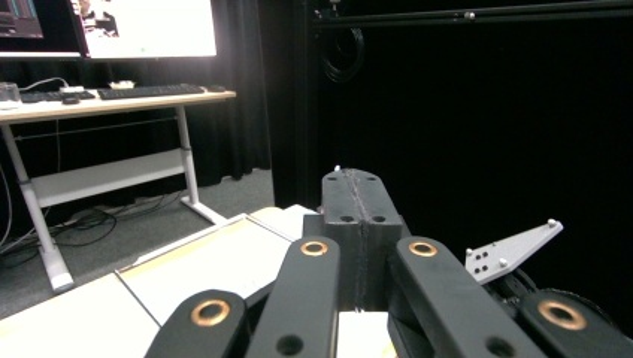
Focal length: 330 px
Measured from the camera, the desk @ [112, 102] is 1.3 meters away.
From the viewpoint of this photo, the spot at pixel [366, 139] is 1.5 meters away.
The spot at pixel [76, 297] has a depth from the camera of 0.4 meters.
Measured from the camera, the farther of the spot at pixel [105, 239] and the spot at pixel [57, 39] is the spot at pixel [105, 239].
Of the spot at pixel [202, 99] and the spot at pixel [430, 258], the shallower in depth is the spot at pixel [430, 258].
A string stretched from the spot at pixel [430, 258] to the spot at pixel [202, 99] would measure 1.6 meters.
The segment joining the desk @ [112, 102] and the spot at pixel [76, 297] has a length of 1.1 meters.
